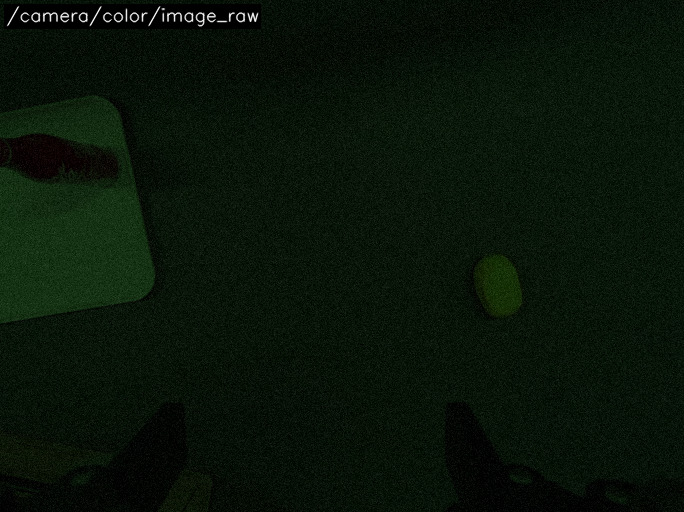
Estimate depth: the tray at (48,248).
Looks like 58.2 centimetres.
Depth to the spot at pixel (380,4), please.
It's about 54.1 centimetres away.
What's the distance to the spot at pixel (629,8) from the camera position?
About 53.6 centimetres.
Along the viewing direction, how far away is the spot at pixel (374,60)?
Approximately 54.8 centimetres.
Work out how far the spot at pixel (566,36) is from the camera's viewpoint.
I'd estimate 54.1 centimetres.
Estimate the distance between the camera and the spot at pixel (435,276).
Depth: 57.6 centimetres.
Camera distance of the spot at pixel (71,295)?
I'd say 58.8 centimetres.
